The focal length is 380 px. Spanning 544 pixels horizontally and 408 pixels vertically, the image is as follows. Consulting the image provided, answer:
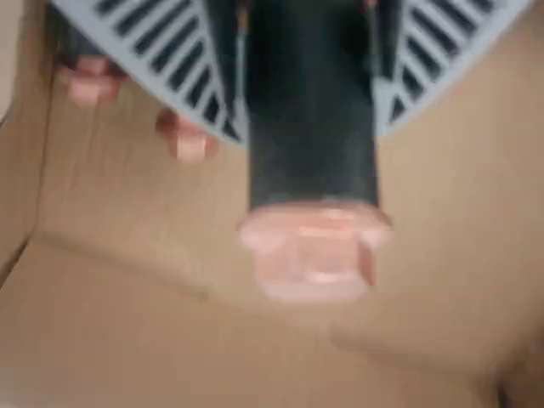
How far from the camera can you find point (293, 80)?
10.6 cm

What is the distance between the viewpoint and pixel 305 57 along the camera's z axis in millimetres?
107

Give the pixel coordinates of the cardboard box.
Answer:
(425, 256)

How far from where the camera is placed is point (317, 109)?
10.3 cm

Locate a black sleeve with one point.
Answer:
(310, 162)

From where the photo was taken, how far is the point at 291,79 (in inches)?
4.19

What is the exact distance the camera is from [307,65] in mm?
106
